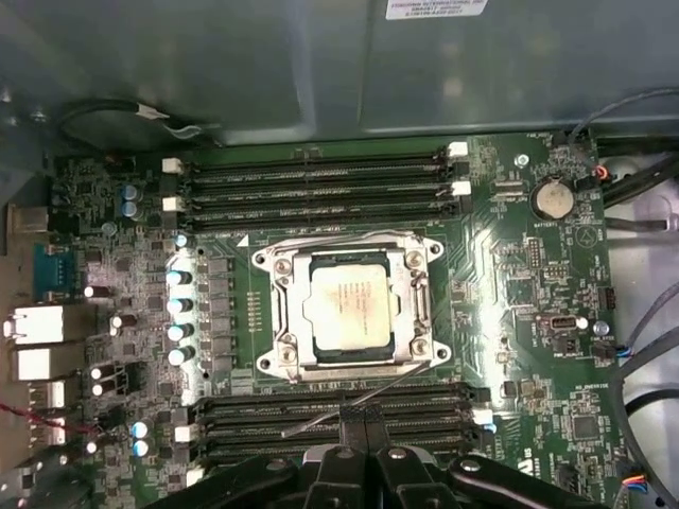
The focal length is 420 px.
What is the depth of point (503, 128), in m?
0.229
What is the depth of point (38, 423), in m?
0.205
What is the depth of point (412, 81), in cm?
17.3
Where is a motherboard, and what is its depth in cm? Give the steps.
Position in the image: (260, 283)
Edge pixels: (89, 337), (612, 316)
Apparent size = sqrt((612 - 89)**2 + (337 - 316)**2) = 523 px
True size ~ 28.2 cm
Distance from the camera = focal length * true size / apparent size = 420 * 28.2 / 523 = 22.6 cm
